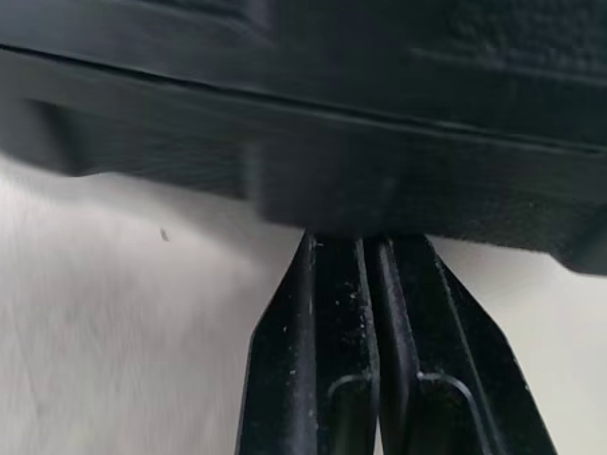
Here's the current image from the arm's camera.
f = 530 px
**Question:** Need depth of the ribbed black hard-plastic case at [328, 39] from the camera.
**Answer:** Looks like 52 mm.

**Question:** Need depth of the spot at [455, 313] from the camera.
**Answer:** Looks like 65 mm.

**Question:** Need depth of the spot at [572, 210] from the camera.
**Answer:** Looks like 67 mm.

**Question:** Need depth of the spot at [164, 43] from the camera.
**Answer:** Looks like 54 mm.

